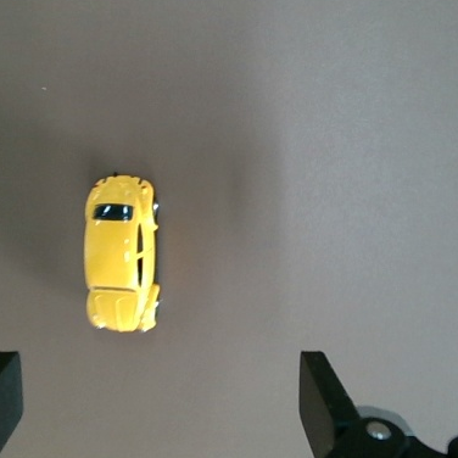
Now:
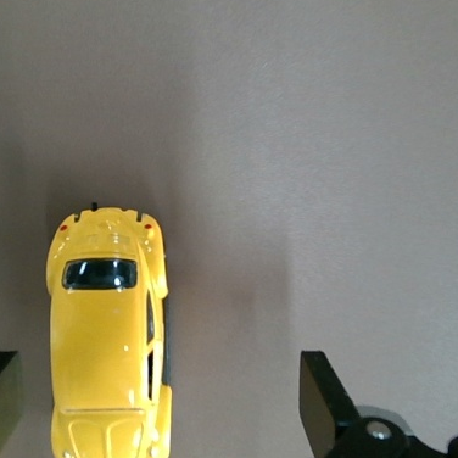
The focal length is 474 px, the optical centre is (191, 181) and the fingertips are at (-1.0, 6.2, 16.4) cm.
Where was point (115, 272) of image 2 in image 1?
[121, 212]
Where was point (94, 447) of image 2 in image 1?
[109, 312]
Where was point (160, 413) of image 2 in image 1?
[148, 300]
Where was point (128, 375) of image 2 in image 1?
[126, 270]
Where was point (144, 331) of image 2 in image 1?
[135, 245]
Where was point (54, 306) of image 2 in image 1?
[88, 230]
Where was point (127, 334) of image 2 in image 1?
[125, 247]
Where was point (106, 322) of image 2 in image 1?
[114, 240]
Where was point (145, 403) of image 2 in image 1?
[136, 287]
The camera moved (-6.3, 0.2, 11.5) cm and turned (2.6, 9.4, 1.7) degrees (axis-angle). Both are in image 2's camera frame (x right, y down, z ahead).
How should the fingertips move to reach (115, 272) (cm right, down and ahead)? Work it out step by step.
Match in image 1: (121, 212)
Lens distortion: small
Without the rotation = (121, 212) rotated by (-2.6, -9.4, -1.7) degrees = (40, 239)
Disparity in x = 40 − 115 = -75 px
Pixels from centre = 40 − 191 = -151 px
Depth = (focal length × move right − pixels from centre × move ahead) / disparity = (474 × (-6.3) − (-151) × 11.5) / (-75) = (-2986.2 − (-1736.5)) / (-75) = -1249.7 / (-75) = 16.7 cm
Right of the camera = (x − centre x) × depth / focal length = (115 − 191) × 16.7 / 474 = -2.7 cm
Down from the camera = (y − centre y) × depth / focal length = (272 − 181) × 16.7 / 474 = 3.2 cm
Offset = (right, down, depth) − fingertips = (-2.7, 3.2, 16.7) − (-1.0, 6.2, 16.4) = (-1.7, -3.0, 0.3) cm
Is that point where the fingertips would close? no
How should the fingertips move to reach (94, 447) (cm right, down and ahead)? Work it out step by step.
Match in image 1: (109, 312)
Lens distortion: small
Without the rotation = (109, 312) rotated by (-2.6, -9.4, -1.7) degrees = (29, 345)
Disparity in y = 345 − 447 = -102 px
Pixels from centre = 345 − 181 = 164 px
Depth = (focal length × move down − pixels from centre × move ahead) / disparity = (474 × 0.2 − 164 × 11.5) / (-102) = (94.8 − 1886) / (-102) = -1791.2 / (-102) = 17.6 cm
Right of the camera = (x − centre x) × depth / focal length = (94 − 191) × 17.6 / 474 = -3.6 cm
Down from the camera = (y − centre y) × depth / focal length = (447 − 181) × 17.6 / 474 = 9.9 cm
Offset = (right, down, depth) − fingertips = (-3.6, 9.9, 17.6) − (-1.0, 6.2, 16.4) = (-2.6, 3.7, 1.2) cm
Is that point where the fingertips would close? no
